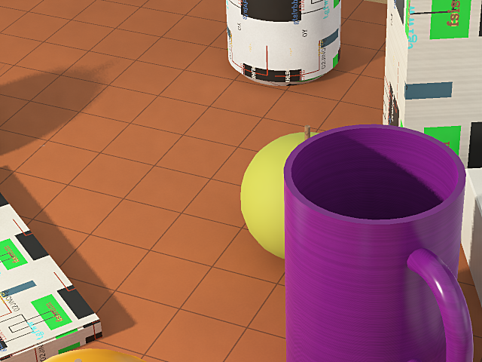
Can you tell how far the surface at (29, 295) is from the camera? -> 0.564 m
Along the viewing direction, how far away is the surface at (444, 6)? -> 0.553 m
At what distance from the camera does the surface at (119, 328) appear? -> 0.558 m
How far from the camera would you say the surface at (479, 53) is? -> 0.567 m
